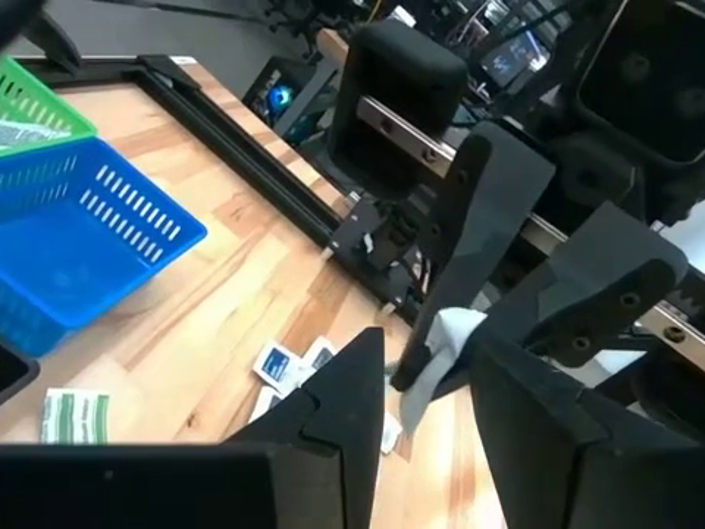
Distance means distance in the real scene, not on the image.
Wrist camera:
| the spot at pixel (x=360, y=40)–the spot at pixel (x=557, y=326) distance | 0.114 m |
| the spot at pixel (x=664, y=177)–the spot at pixel (x=298, y=378) distance | 0.342 m |
| the spot at pixel (x=182, y=40)–the spot at pixel (x=580, y=87) distance | 3.328 m |
